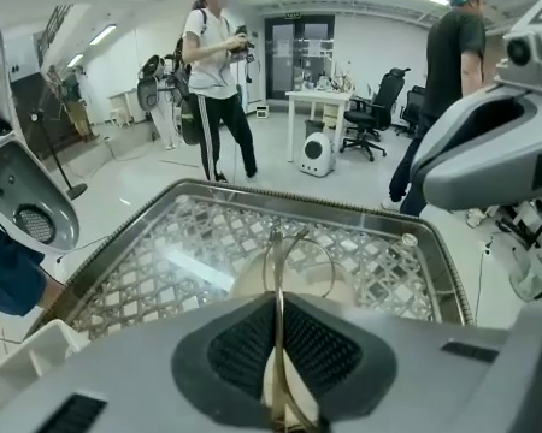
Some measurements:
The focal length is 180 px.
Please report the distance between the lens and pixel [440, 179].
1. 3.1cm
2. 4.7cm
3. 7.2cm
3

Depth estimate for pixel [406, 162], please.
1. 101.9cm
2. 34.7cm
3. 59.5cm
1

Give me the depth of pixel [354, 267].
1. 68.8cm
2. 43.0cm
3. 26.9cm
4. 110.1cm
3

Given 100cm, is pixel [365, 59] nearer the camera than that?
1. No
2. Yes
1

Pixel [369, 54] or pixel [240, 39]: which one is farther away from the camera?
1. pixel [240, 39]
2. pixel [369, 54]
2

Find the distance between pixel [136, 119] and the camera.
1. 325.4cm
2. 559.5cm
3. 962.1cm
1

